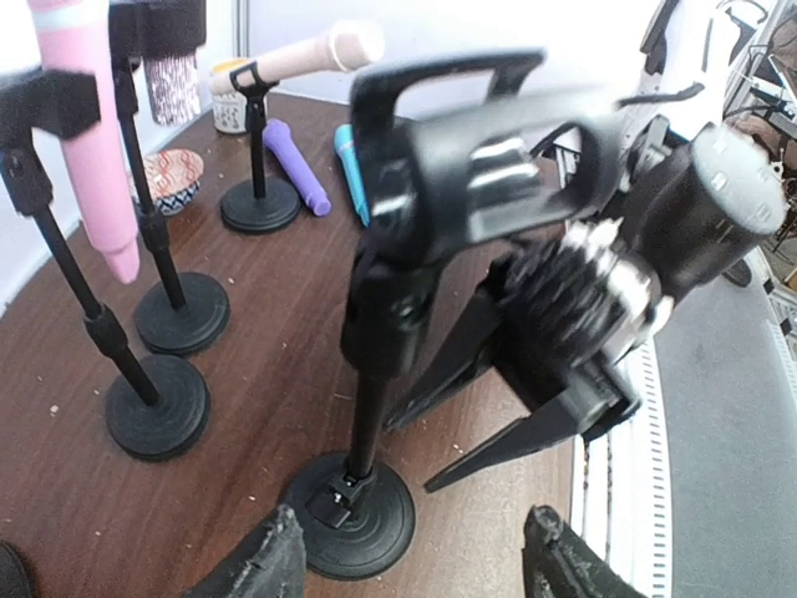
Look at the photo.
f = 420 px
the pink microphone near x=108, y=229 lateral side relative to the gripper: Left
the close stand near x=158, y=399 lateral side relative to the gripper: Left
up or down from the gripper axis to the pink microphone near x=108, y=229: Up
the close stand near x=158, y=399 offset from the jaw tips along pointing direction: 21 cm
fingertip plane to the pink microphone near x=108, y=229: 13 cm
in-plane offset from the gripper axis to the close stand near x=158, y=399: Left by 23 cm and down by 12 cm
